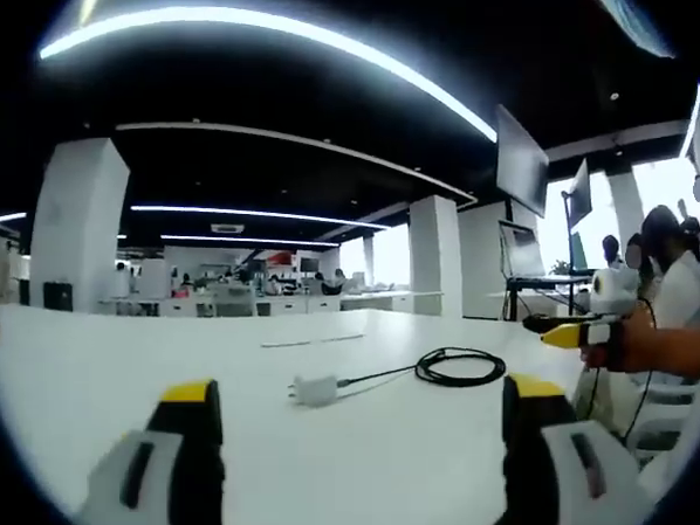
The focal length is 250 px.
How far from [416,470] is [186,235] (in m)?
6.786

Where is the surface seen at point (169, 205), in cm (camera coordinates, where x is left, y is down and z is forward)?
(377.0, -120.5, 402.1)

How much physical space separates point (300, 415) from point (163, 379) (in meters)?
0.251

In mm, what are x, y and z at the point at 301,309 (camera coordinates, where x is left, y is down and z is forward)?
(535, 511, 2644)

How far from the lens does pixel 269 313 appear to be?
247.9 cm

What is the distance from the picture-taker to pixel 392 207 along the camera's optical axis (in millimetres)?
5515

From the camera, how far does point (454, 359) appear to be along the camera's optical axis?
0.420 m

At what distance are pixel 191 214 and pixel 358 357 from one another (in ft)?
18.696

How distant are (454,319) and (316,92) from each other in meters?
2.474

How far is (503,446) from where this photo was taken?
141mm

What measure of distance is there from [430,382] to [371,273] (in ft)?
19.586

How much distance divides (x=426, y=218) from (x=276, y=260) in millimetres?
3820

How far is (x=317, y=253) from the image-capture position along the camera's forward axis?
664.7cm

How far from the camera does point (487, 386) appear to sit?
0.277 meters

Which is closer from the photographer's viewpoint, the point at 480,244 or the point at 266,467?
the point at 266,467

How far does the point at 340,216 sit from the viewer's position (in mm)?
5899

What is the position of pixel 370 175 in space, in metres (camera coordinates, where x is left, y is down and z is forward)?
(-0.345, -1.495, 4.074)

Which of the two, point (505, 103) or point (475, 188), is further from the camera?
point (475, 188)

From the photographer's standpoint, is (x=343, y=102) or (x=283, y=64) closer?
(x=283, y=64)

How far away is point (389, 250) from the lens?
616.7 cm

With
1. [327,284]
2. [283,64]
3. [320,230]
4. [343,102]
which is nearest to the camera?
[283,64]

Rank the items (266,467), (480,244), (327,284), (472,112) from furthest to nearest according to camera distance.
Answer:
(480,244)
(327,284)
(472,112)
(266,467)

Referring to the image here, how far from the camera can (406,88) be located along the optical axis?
2083mm
